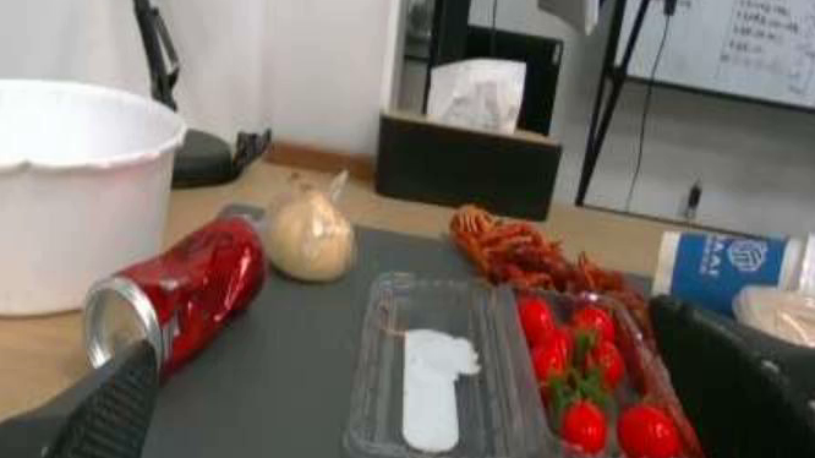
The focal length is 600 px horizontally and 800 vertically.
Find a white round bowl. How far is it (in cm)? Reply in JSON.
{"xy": [26, 190], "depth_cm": 37.9}
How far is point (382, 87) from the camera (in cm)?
81.3
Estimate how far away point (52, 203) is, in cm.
39.0
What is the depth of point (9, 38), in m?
0.897
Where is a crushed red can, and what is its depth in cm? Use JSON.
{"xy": [173, 300], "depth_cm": 35.7}
